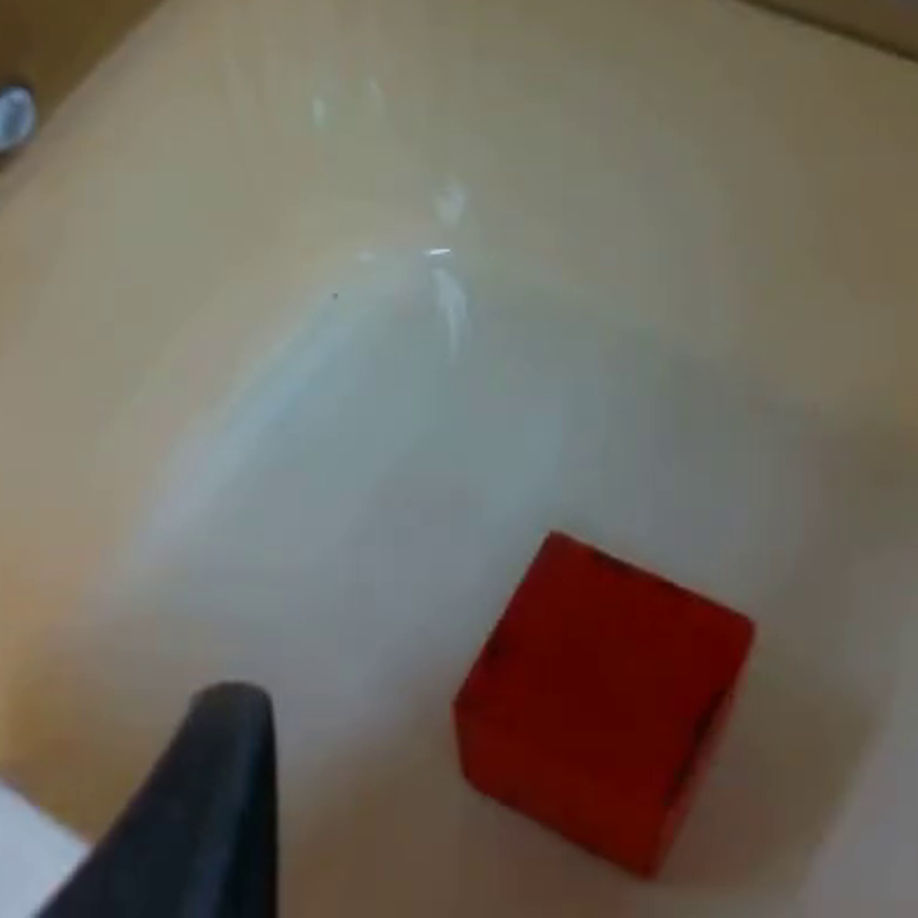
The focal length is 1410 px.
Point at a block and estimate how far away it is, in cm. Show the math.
Location: (606, 695)
Endpoints: (481, 651), (707, 753)
Size in the image = sqrt((707 - 481)^2 + (753 - 651)^2) = 248 px
Real size ≈ 4.9 cm
Depth = focal length * real size / size in the image = 1410 * 4.9 / 248 = 27.9 cm
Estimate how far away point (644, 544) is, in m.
0.37
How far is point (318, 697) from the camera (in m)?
0.36
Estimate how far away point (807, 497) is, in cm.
37.4
